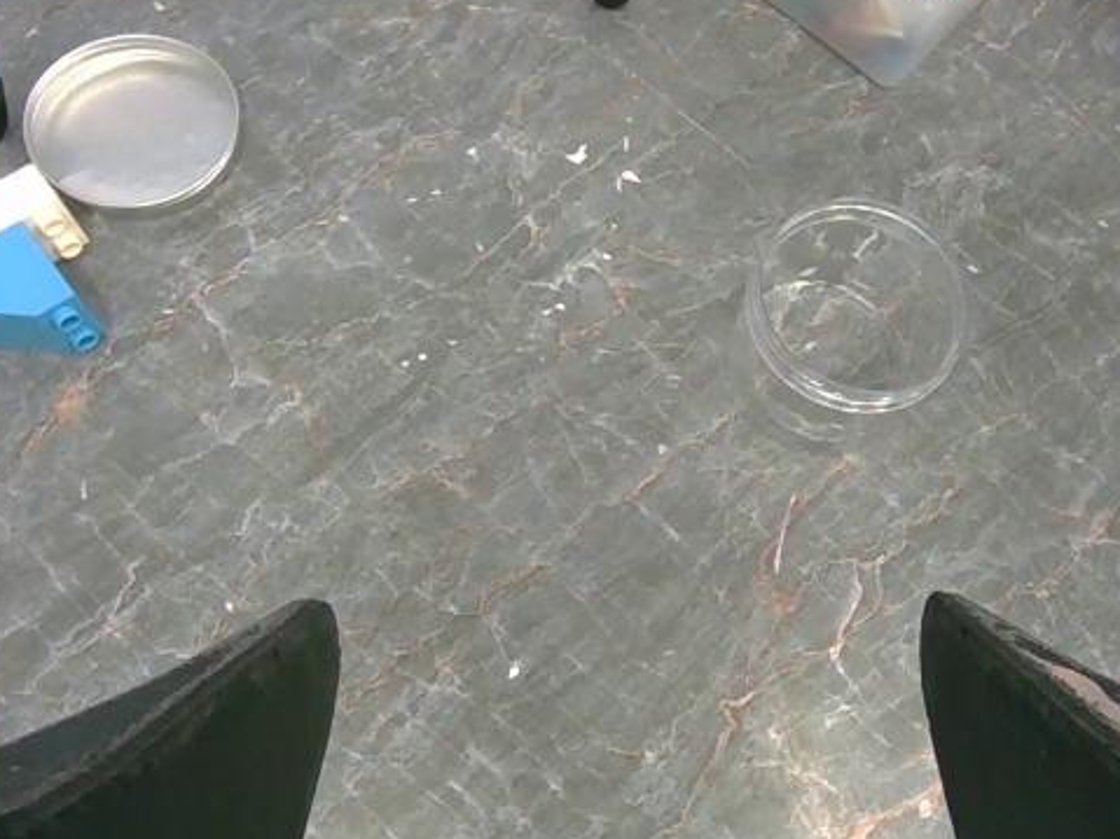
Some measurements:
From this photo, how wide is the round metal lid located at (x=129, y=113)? 8.3 centimetres
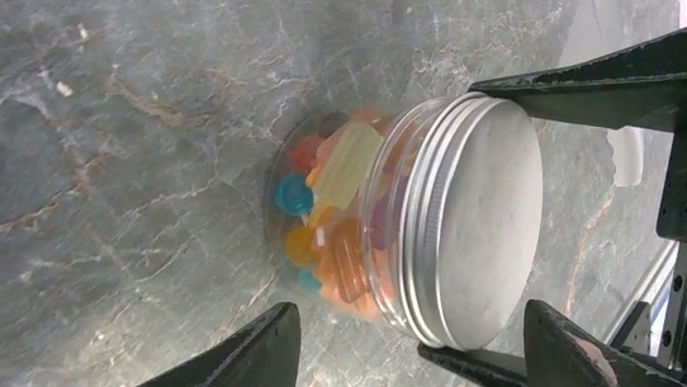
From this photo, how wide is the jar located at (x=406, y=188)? 7.0 centimetres
